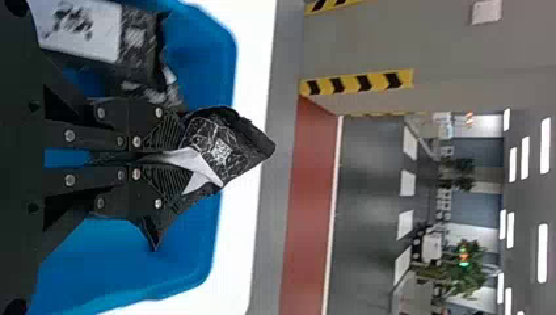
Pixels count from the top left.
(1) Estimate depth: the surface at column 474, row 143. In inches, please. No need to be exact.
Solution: 459
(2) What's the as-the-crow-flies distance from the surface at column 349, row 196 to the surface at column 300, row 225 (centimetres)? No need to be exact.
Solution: 123
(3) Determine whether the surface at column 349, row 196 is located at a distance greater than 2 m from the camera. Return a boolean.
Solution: True
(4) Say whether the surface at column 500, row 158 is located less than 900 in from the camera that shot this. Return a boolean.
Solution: True
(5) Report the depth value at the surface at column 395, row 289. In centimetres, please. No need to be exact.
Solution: 595
